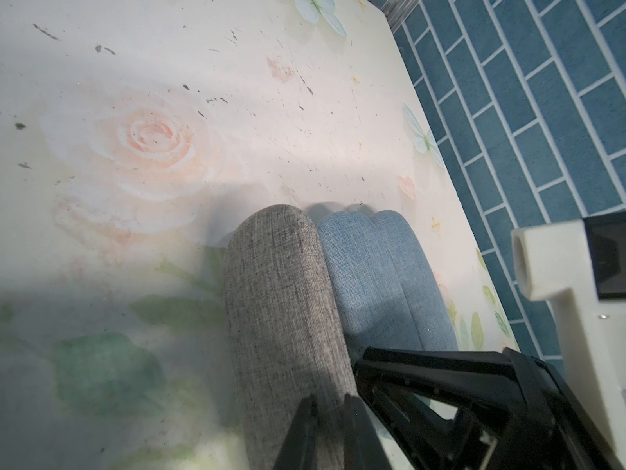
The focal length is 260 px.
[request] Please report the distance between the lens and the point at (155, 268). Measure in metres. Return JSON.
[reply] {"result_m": 0.147}
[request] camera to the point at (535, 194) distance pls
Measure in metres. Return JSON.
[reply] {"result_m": 0.406}
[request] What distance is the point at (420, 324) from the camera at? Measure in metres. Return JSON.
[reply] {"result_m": 0.195}
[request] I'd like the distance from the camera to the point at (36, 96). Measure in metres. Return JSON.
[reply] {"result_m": 0.146}
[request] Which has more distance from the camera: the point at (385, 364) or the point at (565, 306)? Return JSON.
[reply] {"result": "point at (385, 364)"}
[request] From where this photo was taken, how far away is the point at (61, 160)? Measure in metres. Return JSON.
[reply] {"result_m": 0.142}
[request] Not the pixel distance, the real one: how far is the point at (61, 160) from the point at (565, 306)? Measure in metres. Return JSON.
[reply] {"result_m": 0.236}
